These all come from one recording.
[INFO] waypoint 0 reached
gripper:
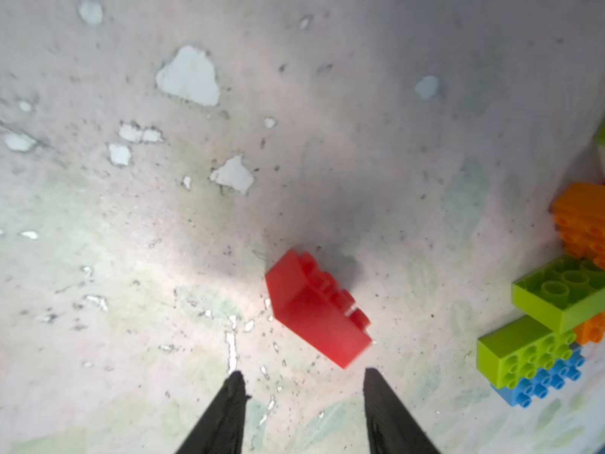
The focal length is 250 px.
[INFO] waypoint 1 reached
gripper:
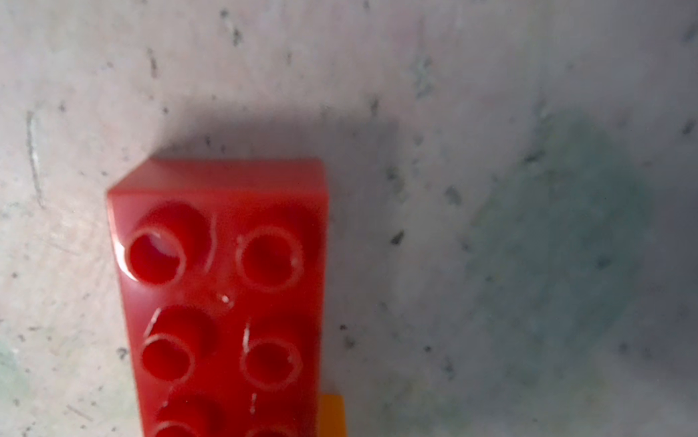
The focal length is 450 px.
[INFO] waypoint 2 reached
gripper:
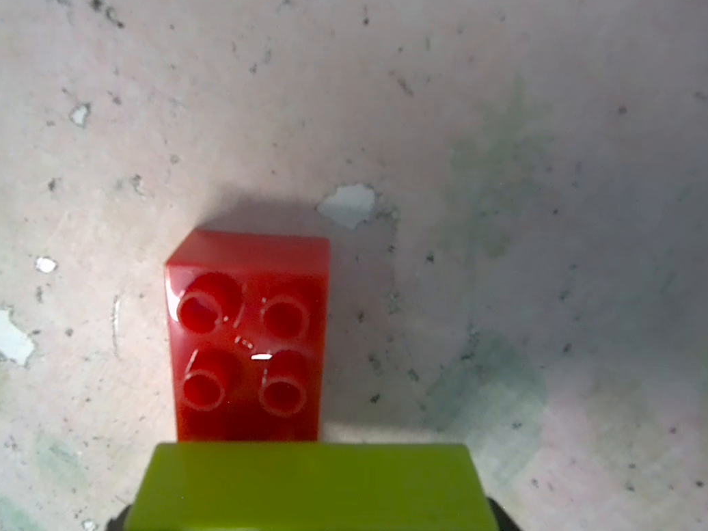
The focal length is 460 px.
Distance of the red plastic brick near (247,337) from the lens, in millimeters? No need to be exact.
83 millimeters
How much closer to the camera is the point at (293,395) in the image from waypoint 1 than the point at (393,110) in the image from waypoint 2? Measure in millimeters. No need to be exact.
26 millimeters
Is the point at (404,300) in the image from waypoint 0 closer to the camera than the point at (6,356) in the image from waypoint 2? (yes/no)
no
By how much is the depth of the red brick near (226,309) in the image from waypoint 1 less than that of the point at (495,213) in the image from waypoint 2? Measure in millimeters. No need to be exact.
41 millimeters
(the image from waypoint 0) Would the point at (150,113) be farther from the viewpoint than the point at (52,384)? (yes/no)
no
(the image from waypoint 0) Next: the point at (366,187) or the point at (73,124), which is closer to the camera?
the point at (73,124)
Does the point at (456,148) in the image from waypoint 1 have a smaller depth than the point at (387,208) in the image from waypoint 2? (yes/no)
yes
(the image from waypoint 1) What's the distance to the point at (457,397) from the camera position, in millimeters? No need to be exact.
102 millimeters
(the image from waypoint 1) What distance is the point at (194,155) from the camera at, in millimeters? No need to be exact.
79 millimeters
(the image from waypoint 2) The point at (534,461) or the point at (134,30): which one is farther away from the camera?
the point at (534,461)
